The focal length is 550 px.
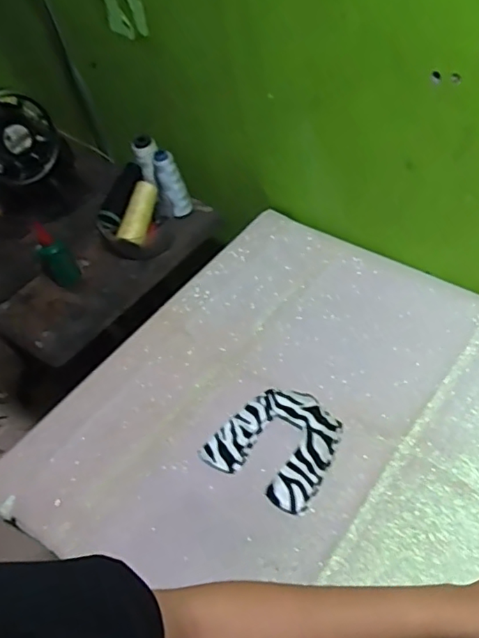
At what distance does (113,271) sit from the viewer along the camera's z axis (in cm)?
98.8

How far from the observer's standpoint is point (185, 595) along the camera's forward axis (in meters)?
0.36

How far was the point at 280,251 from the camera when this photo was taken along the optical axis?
0.90 meters

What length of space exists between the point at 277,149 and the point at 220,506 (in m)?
0.56

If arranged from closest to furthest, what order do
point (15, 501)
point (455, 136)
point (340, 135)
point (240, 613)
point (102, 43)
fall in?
point (240, 613) → point (455, 136) → point (15, 501) → point (340, 135) → point (102, 43)

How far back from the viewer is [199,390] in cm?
75.9

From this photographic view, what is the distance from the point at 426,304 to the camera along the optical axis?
78.3 cm

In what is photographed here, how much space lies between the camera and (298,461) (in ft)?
2.11

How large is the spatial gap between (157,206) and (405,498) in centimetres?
63.9

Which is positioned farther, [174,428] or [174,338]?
[174,338]

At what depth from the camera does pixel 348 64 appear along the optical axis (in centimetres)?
71.2

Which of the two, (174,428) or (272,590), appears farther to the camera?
(174,428)

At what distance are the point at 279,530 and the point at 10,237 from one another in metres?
0.68

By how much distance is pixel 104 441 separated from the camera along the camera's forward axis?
0.74 metres

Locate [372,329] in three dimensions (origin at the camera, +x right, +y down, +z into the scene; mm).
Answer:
(191, 15, 774)

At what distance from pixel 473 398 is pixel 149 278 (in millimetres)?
530

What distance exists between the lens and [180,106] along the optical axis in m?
0.99

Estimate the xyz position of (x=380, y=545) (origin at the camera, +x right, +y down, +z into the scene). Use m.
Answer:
(0.154, 0.251, 0.572)

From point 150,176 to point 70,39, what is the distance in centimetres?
22.9

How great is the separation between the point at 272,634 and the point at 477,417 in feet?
1.33

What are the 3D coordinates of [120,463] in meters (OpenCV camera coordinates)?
(-0.148, 0.187, 0.723)

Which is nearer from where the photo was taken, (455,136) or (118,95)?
(455,136)

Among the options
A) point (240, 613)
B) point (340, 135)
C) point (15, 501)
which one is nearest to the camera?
point (240, 613)
